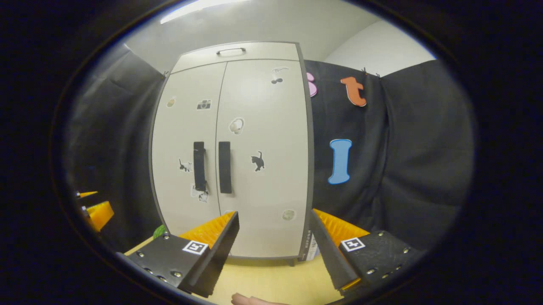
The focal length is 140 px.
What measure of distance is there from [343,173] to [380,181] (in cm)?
29.3

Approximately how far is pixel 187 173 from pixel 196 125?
175 millimetres

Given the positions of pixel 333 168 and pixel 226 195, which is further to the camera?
pixel 333 168

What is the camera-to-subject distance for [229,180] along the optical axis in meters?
0.332

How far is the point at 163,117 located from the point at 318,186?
882 millimetres

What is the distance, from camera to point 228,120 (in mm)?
365

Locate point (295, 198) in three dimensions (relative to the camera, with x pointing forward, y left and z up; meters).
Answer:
(0.371, -0.065, -0.141)

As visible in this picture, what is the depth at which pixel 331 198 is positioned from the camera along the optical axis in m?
0.776

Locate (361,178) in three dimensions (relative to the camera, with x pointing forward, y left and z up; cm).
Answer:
(72.9, -57.5, -16.6)

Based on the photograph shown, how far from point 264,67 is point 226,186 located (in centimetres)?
44.3

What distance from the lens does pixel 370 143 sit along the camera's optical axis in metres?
0.713

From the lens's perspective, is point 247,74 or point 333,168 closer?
point 247,74

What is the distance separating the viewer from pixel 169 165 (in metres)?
0.367

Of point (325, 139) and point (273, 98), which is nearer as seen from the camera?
point (273, 98)

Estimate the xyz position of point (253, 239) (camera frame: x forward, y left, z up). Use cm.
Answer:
(37.3, 6.2, -31.9)

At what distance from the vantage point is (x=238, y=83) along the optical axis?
0.367m

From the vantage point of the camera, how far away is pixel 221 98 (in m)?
0.366

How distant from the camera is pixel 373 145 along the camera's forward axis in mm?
703

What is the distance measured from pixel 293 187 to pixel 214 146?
0.860ft

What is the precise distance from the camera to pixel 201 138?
0.363 metres

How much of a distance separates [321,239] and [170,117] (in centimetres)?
54.7
